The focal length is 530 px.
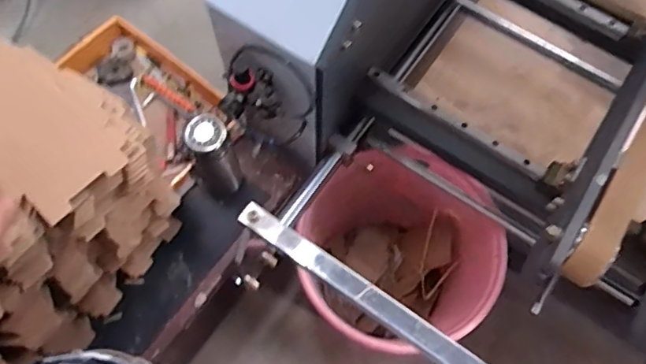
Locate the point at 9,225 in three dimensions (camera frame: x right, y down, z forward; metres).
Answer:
(-0.333, 0.046, 0.561)

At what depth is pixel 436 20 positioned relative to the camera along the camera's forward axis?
1156 mm

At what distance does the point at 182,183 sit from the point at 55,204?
1.327ft

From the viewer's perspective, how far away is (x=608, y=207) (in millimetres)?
693

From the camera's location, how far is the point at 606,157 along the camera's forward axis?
29.07 inches

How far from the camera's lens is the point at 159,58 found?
3.966 feet

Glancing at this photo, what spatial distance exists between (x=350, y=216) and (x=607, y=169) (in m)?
0.721

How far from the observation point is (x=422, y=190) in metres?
1.370

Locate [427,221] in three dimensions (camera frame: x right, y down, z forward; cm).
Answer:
(26.5, 10.1, 134.1)

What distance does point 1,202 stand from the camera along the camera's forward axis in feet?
1.804

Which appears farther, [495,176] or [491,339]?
[491,339]

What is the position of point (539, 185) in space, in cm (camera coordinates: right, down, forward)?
(36.2, 0.6, 88.4)

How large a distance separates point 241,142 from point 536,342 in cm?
92.5

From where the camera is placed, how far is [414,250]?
1.335m

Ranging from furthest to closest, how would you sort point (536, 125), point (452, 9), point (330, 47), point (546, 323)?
point (536, 125)
point (546, 323)
point (452, 9)
point (330, 47)

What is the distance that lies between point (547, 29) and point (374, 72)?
3.321 feet

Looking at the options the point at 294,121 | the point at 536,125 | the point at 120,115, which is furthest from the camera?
the point at 536,125

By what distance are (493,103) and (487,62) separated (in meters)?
0.138

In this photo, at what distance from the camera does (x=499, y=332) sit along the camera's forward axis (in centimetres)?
142.2

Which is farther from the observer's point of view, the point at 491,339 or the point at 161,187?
the point at 491,339

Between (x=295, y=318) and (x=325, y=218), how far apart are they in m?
0.286

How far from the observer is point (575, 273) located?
683 mm

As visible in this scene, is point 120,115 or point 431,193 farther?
point 431,193
